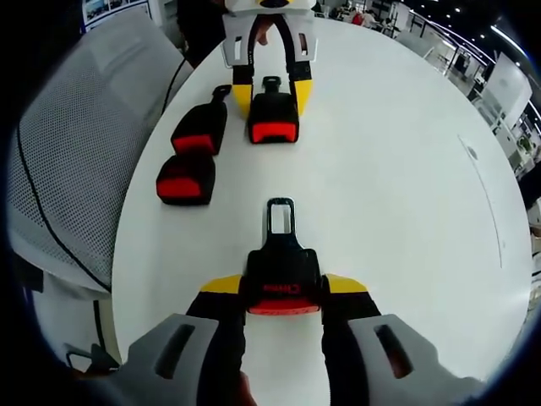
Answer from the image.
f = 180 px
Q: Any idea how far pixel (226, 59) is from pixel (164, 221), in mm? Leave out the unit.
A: 177
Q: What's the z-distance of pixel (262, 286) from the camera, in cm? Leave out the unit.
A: 11.0
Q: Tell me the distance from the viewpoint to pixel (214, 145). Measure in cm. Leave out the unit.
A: 16.3
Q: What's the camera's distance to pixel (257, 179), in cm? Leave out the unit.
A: 17.1
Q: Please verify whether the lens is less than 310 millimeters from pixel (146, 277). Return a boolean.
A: true
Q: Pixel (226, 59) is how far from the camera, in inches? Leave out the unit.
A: 5.4
